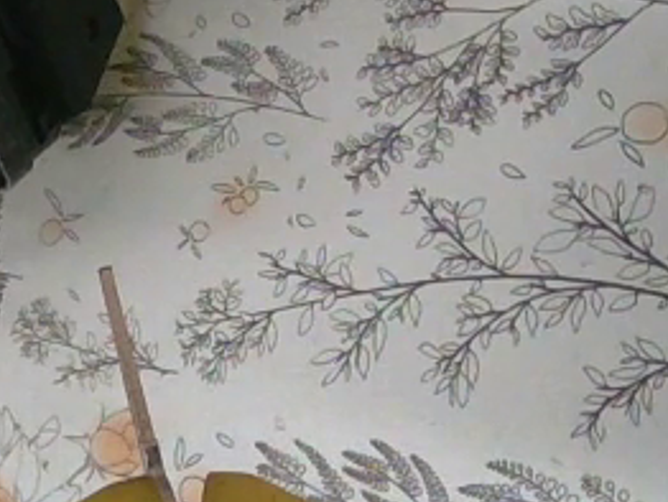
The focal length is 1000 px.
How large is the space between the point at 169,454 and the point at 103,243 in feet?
0.201

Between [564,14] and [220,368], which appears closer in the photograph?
[564,14]

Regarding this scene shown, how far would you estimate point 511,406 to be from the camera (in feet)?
0.697

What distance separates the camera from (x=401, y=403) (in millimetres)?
223

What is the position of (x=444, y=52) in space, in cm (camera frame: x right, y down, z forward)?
(2.5, -4.6, 23.4)

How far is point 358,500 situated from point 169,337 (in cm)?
6.4

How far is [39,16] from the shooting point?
22.8 centimetres

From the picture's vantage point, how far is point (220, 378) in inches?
9.65

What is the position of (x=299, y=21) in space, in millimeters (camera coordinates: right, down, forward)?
(-9, -59, 254)

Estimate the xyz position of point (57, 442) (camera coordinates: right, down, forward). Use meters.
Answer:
(-0.074, 0.051, 0.265)

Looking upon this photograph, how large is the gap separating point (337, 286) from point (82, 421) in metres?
0.081

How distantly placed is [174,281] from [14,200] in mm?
68

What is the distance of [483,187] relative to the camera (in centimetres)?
22.4

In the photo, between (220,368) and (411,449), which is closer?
(411,449)

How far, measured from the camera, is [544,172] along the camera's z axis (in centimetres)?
21.9

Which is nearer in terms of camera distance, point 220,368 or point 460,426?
point 460,426

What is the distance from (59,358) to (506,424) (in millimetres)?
123

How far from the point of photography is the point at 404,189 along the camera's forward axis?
9.15 inches

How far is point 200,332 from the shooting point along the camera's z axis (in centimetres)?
25.1

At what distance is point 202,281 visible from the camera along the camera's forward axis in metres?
0.253

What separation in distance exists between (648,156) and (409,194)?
0.051 metres
